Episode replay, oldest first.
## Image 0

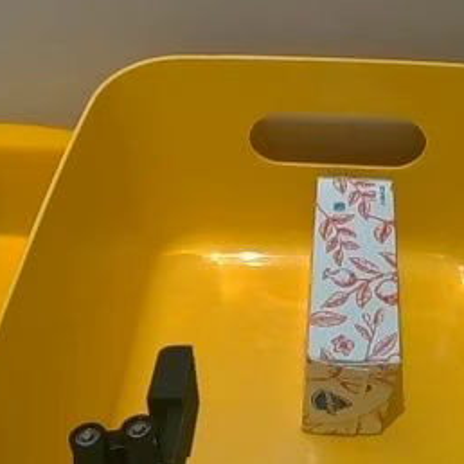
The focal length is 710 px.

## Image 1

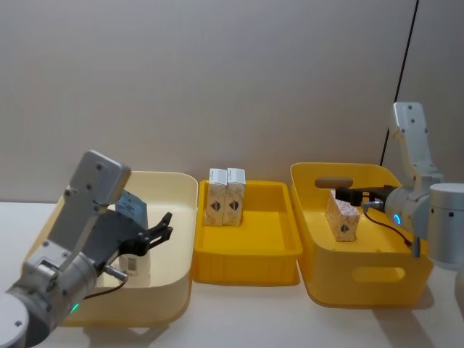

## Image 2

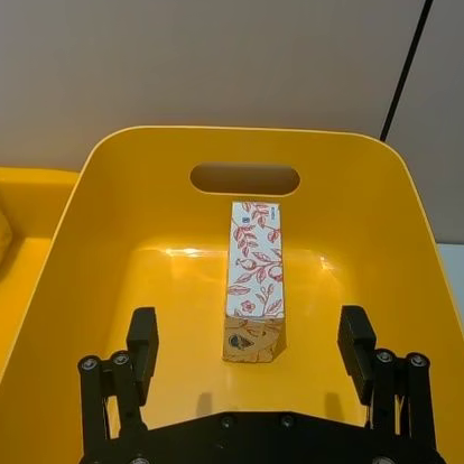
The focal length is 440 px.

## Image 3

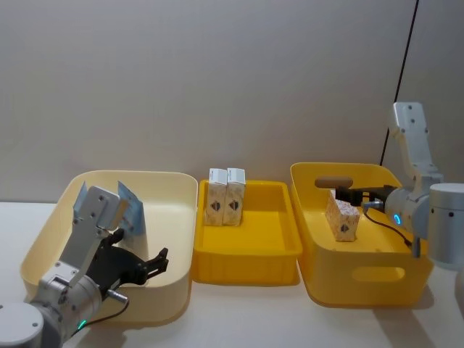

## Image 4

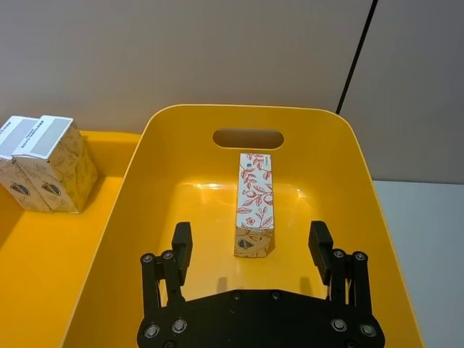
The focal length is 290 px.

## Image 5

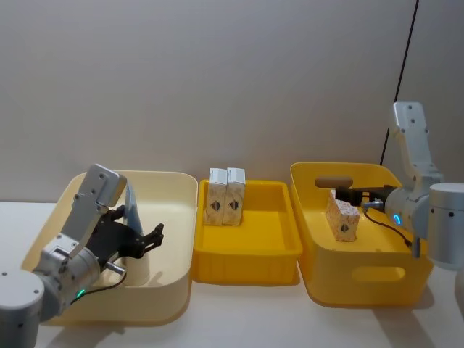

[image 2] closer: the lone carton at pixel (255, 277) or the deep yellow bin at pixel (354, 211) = The lone carton
